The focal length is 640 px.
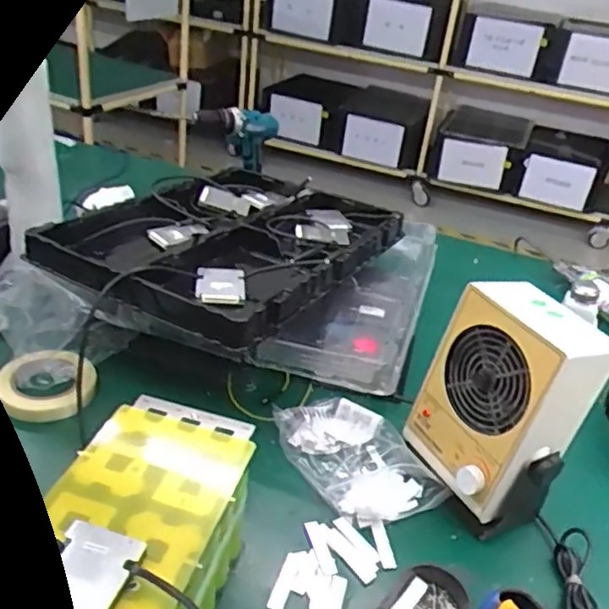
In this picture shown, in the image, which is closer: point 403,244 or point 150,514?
point 150,514

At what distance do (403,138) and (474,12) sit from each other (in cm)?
56.0

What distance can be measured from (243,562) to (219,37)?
253.4 centimetres

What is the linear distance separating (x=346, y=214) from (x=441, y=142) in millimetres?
1759

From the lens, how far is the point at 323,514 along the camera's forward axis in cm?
70.4

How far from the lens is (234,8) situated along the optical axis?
266.1cm

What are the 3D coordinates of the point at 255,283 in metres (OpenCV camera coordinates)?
(-0.063, -0.027, 0.826)

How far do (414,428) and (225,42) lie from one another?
7.883 ft

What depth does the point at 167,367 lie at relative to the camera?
33.27 inches

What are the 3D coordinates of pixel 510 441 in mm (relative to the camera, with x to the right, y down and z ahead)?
(206, 137, 643)

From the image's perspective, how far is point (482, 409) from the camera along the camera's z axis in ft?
2.207

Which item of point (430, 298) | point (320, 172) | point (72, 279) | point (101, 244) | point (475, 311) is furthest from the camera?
point (320, 172)

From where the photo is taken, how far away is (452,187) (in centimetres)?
282.5

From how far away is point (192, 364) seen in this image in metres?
0.846

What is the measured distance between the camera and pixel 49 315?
31.75 inches

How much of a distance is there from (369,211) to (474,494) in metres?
0.539

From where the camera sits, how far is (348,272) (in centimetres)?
88.4

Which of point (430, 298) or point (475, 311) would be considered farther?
point (430, 298)

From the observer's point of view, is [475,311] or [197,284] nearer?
[475,311]

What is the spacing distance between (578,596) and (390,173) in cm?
234.0

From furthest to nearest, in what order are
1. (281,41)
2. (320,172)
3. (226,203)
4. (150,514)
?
1. (320,172)
2. (281,41)
3. (226,203)
4. (150,514)

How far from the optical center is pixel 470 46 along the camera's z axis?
2.639 meters

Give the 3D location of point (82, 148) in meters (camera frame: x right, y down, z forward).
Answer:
(-0.490, -0.344, 1.417)
